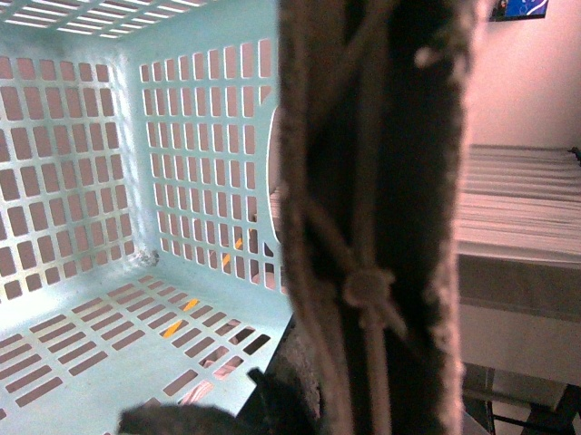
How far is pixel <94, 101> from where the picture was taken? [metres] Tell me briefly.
Pixel <94, 101> sits about 0.284 m away.
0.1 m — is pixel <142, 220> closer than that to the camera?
no
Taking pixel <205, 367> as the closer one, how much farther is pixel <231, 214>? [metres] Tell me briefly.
Around 0.042 m, I think.
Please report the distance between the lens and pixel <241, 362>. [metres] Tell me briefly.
The camera is 0.245 m from pixel <241, 362>.
